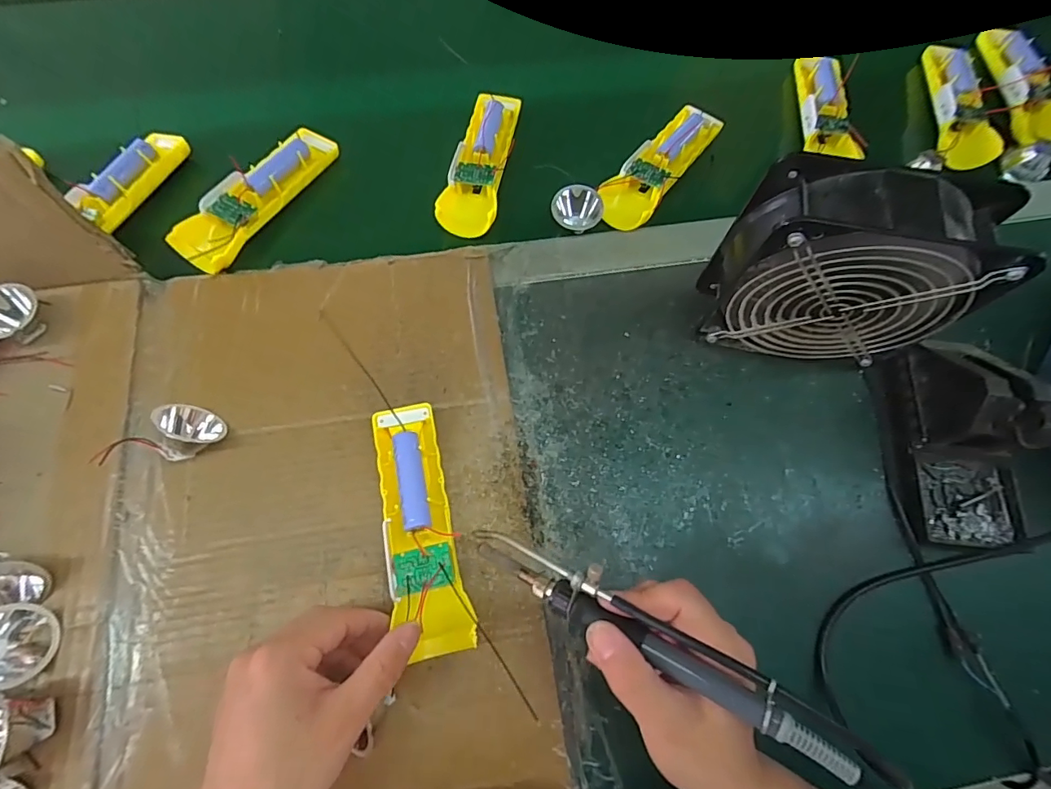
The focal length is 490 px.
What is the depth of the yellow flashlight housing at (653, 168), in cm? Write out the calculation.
Edges: (604, 223), (711, 115)
Real size ≈ 13.5 cm
Size in the image = √((711 − 604)² + (223 − 115)²) = 152 px
Distance = focal length × real size / size in the image = 490 × 13.5 / 152 = 43.5 cm
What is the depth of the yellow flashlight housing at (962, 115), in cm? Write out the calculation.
Edges: (931, 45), (978, 168)
Real size ≈ 11.7 cm
Size in the image = √((978 − 931)² + (168 − 45)²) = 132 px
Distance = focal length × real size / size in the image = 490 × 11.7 / 132 = 43.4 cm
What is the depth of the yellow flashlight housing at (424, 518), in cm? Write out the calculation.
Edges: (390, 410), (441, 656)
Real size ≈ 16.4 cm
Size in the image = √((441 − 390)² + (656 − 410)²) = 251 px
Distance = focal length × real size / size in the image = 490 × 16.4 / 251 = 32.0 cm
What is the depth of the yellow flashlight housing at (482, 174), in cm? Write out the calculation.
Edges: (491, 94), (459, 237)
Real size ≈ 13.0 cm
Size in the image = √((491 − 459)² + (237 − 94)²) = 147 px
Distance = focal length × real size / size in the image = 490 × 13.0 / 147 = 43.3 cm
